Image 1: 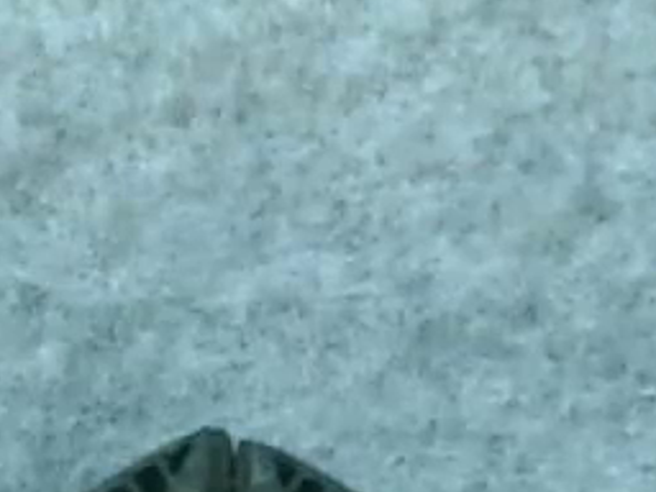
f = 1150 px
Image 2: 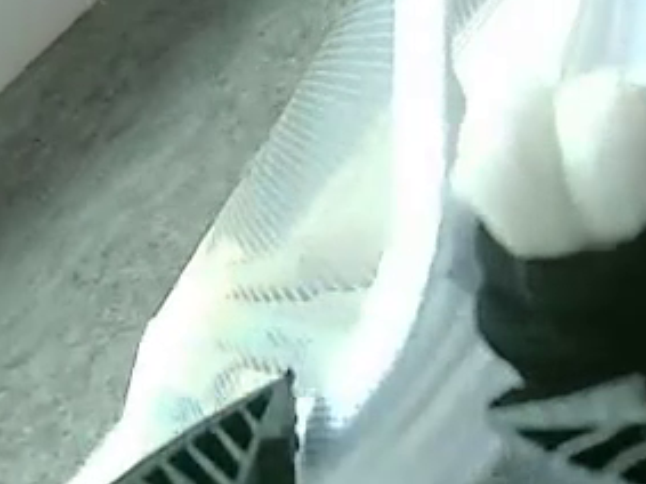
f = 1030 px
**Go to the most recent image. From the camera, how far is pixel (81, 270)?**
15.4in.

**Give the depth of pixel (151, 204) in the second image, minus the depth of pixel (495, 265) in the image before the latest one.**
10.3in.

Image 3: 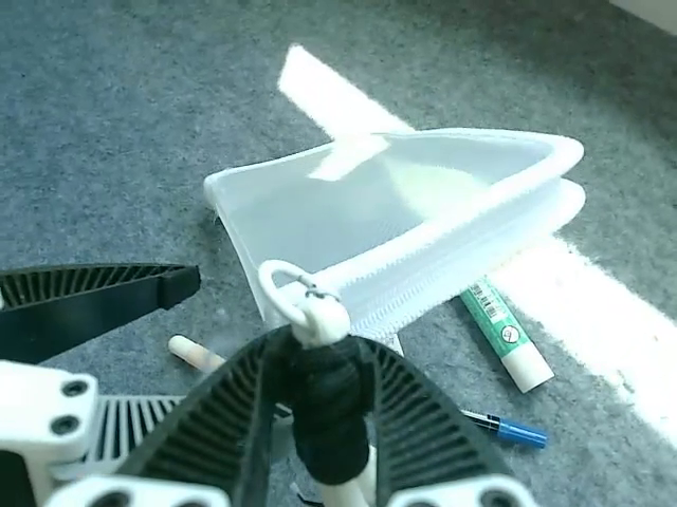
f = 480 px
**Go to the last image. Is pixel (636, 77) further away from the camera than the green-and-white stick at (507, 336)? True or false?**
True.

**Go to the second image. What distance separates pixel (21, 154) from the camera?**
18.0in.

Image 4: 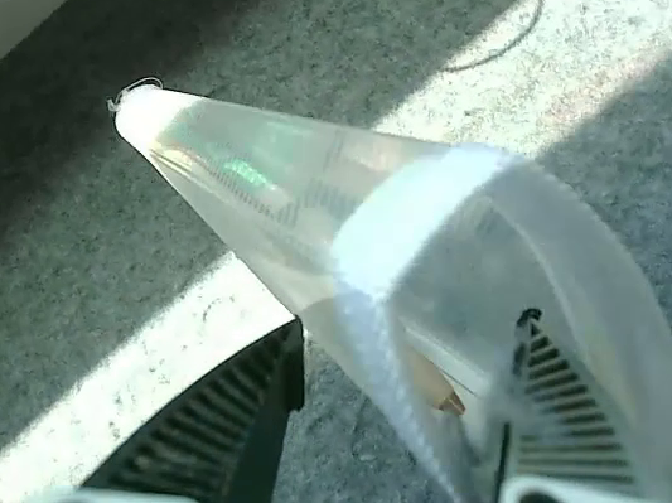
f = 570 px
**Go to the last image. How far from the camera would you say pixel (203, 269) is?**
12.1in.

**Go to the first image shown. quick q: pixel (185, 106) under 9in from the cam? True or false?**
True.

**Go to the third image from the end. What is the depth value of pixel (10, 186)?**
17.5in.

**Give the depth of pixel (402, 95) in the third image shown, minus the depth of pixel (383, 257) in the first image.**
9.0in.

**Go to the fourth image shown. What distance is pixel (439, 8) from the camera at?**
11.9in.

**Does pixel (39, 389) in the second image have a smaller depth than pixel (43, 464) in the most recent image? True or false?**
False.

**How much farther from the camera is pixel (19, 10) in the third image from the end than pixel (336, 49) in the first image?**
13.7in.

